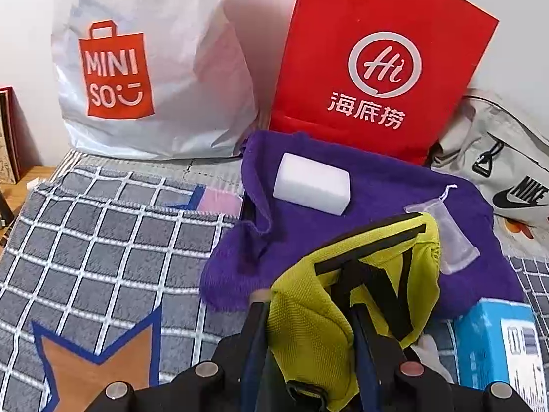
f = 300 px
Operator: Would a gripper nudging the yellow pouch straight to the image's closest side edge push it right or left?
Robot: Right
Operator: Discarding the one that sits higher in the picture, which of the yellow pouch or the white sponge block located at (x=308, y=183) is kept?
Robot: The yellow pouch
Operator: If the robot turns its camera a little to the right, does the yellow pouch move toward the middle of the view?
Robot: Yes
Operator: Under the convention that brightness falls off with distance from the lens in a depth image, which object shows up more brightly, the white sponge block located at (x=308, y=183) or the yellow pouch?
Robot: The yellow pouch
